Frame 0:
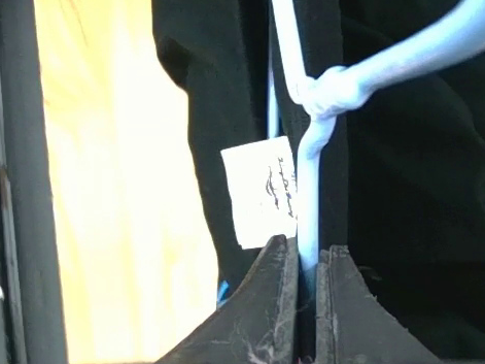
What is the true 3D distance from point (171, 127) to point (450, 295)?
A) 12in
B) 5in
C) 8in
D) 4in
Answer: C
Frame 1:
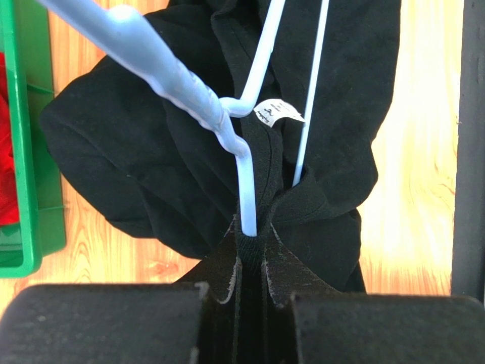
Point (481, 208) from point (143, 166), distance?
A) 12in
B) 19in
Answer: A
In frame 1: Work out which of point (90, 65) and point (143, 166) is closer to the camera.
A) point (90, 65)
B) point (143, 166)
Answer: B
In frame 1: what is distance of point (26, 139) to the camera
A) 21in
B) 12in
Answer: B
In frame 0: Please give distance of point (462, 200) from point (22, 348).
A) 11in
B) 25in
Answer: A
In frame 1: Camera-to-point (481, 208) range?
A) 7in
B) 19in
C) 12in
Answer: C
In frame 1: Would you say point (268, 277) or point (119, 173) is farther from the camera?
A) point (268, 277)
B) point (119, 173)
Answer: B
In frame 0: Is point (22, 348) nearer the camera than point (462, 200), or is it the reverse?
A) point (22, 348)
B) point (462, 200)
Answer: B
